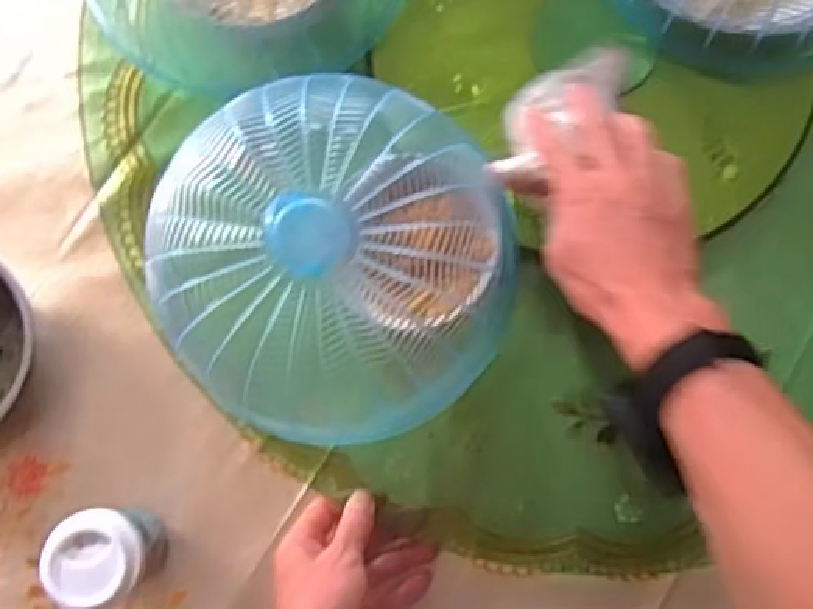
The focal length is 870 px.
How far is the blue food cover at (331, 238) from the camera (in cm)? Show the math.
Edges: (329, 73), (329, 450)
Physical span: about 24.7 cm
Span in the image = 450 - 73 = 377 px
Distance from the camera = focal length * physical span / span in the image = 870 * 24.7 / 377 = 57.0 cm
